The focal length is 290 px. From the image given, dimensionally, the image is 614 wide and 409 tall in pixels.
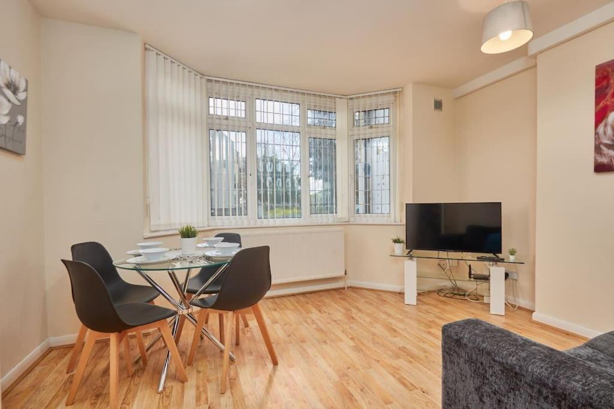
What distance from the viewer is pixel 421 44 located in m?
2.97

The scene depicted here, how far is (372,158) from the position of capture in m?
4.25

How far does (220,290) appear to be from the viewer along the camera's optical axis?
1.93m

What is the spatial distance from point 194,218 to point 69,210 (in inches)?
45.6

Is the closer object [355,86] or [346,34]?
[346,34]

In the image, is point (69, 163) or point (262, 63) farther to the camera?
point (262, 63)

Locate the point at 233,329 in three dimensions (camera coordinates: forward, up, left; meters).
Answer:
(2.94, -1.27, 0.75)

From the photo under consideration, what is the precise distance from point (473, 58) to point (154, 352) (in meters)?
4.40

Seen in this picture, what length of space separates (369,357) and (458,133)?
11.2ft

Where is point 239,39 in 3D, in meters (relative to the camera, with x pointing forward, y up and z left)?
(2.84, 1.63, 0.66)

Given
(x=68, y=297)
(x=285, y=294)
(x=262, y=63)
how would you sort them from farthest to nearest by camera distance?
(x=285, y=294)
(x=262, y=63)
(x=68, y=297)

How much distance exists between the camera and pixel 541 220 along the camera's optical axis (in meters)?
2.94

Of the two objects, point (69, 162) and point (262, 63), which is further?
point (262, 63)

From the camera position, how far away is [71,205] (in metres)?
2.54

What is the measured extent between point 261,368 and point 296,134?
298cm

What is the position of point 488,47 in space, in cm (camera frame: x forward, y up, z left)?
(223, 122, -141)

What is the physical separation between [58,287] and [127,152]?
1314 millimetres

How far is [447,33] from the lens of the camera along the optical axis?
277 cm

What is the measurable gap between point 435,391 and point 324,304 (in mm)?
1830

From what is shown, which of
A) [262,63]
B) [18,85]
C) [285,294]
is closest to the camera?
[18,85]

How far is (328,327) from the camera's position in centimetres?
290

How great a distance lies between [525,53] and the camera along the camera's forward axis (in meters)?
3.16

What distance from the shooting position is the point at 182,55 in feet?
10.3
